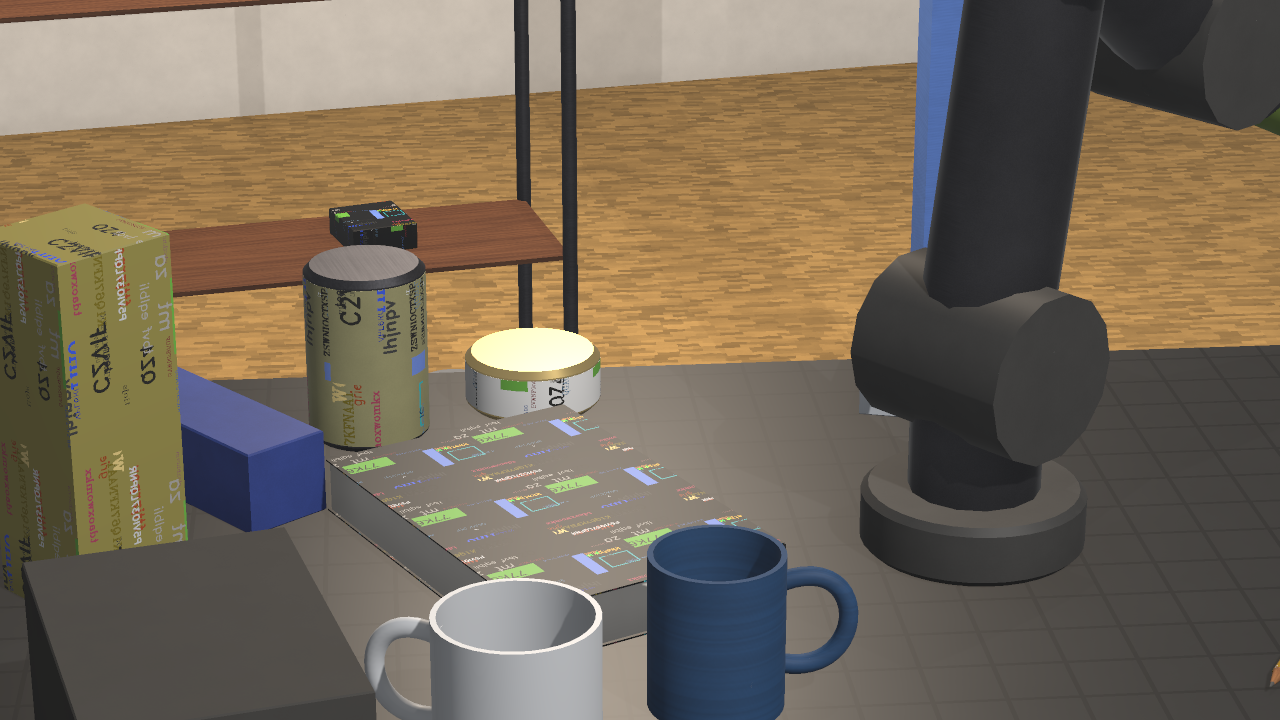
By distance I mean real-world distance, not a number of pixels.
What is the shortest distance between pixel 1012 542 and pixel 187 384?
50.3 centimetres

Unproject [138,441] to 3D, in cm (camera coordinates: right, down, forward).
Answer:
(-26.4, 4.3, 154.8)

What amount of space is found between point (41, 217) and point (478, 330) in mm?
2308

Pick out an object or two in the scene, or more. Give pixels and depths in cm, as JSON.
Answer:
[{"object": "can", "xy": [366, 346], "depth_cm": 175.0}, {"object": "book", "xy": [523, 508], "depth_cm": 162.4}]

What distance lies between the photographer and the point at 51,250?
1501 millimetres

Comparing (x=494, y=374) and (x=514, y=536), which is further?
(x=494, y=374)

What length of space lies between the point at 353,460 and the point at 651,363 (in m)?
2.068

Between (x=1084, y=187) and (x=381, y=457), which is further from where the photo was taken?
(x=1084, y=187)

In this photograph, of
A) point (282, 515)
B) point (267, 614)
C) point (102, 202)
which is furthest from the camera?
point (102, 202)

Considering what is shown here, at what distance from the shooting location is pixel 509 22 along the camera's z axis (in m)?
4.849

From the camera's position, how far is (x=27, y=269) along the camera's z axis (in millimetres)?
1500

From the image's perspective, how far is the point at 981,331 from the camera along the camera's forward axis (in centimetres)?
156.4

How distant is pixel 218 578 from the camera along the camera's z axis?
1.384 m

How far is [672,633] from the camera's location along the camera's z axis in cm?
143.7

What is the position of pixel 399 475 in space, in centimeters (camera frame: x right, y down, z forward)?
(-13.6, 6.5, 166.6)

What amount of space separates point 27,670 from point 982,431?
51.6 cm

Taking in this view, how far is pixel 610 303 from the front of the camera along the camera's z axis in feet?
12.968

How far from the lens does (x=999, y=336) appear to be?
1556mm
